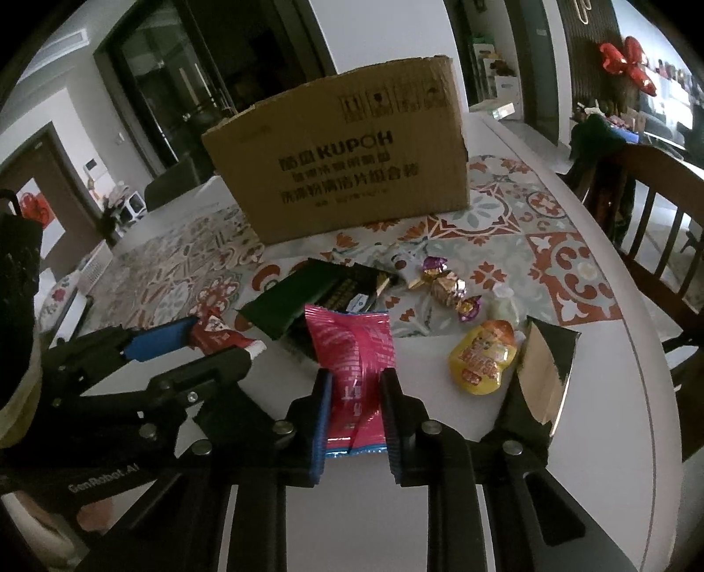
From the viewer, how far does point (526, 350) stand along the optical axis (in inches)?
5.28

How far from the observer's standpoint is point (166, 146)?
1389mm

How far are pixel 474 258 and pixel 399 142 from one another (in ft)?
0.373

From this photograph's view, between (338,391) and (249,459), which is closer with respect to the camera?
(249,459)

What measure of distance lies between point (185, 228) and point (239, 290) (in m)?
0.356

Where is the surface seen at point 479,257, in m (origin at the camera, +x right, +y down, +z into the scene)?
(0.100, -0.037, 0.202)

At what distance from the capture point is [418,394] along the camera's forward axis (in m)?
0.151

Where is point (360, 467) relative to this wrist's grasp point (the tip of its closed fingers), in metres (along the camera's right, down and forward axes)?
(0.001, 0.056, 0.003)

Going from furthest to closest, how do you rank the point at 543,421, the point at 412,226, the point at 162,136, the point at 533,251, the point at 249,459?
the point at 162,136 → the point at 412,226 → the point at 533,251 → the point at 543,421 → the point at 249,459

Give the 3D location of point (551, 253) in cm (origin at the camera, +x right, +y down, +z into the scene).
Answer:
(16.4, -4.1, 18.1)

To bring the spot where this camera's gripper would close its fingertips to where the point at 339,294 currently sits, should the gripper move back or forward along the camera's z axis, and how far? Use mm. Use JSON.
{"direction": "forward", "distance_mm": 66}

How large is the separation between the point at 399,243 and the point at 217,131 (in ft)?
0.658

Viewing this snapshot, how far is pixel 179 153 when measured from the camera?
4.822 ft

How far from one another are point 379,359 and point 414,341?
5.7 cm

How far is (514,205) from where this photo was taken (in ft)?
0.762

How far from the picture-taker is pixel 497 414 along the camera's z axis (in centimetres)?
12.8

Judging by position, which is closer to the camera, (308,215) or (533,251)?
(533,251)

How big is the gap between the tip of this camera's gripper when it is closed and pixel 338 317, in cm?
3.2

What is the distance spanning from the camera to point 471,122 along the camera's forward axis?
1.414 ft

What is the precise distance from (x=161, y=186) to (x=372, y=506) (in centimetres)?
118.2

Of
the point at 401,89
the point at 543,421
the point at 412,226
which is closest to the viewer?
the point at 543,421

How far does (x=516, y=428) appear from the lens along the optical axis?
0.110 m

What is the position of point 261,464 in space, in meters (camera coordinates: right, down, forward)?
(-0.025, 0.043, 0.060)

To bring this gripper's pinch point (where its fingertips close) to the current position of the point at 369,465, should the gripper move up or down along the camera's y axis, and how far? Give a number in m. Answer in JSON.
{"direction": "down", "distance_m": 0.054}

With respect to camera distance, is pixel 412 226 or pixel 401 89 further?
pixel 412 226

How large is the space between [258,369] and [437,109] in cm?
24.6

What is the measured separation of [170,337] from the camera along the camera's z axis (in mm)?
143
